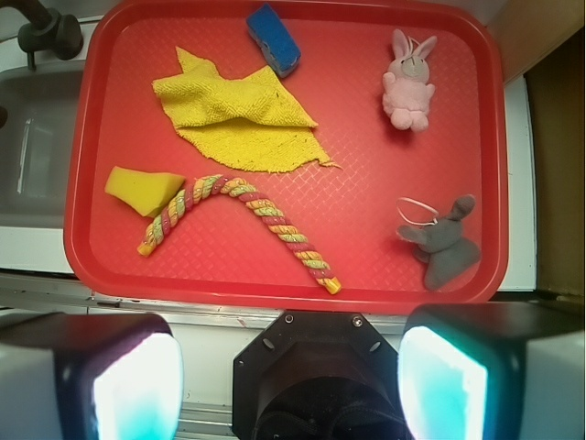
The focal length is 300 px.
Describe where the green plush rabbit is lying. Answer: The plush rabbit is pink, not green, and it lies in the upper right of the tray.
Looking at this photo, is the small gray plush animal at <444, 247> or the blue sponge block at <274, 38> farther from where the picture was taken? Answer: The blue sponge block.
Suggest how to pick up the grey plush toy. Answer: Grip its soft body gently.
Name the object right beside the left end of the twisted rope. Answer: A yellow piece of sponge is right next to the rope's left end.
